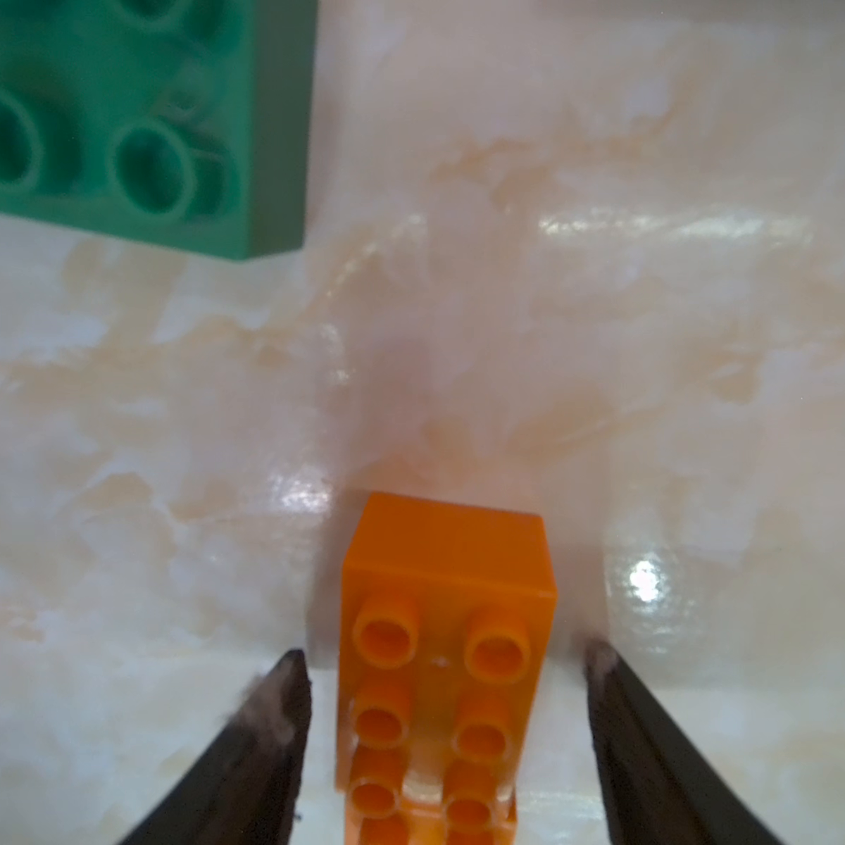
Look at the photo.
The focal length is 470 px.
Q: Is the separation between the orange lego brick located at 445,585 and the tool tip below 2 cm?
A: no
